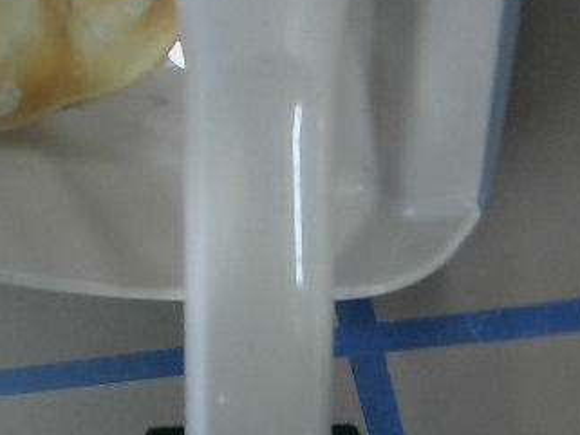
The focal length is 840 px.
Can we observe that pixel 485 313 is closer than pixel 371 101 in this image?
No

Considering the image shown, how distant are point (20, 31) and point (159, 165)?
0.156ft

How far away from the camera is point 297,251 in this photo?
125 mm

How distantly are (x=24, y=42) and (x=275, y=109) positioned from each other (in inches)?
3.15

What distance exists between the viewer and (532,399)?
23.3 centimetres

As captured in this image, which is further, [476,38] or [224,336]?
[476,38]

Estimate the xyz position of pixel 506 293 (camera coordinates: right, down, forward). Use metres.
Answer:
(0.053, 0.019, 0.215)

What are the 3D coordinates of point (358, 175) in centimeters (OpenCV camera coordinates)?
(1.6, -1.0, 20.1)

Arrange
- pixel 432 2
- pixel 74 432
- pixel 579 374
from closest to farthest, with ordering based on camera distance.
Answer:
pixel 432 2 < pixel 579 374 < pixel 74 432

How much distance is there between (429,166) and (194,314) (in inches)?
3.44

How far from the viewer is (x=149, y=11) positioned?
6.47 inches

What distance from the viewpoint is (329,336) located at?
0.434ft

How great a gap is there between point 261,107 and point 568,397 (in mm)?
150

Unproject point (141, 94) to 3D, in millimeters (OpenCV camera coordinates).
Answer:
(-35, -29, 193)

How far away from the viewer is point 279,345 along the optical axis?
12.7 cm

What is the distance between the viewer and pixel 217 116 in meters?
0.120

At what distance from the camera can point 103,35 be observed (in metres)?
0.168

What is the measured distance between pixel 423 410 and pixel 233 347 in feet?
0.410

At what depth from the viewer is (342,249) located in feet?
0.677

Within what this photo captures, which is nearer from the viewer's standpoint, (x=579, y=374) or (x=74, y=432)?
(x=579, y=374)

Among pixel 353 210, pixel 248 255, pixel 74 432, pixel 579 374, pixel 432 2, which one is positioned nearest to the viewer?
pixel 248 255

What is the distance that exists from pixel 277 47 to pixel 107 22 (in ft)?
0.207

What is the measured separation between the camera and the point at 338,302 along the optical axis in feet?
0.726
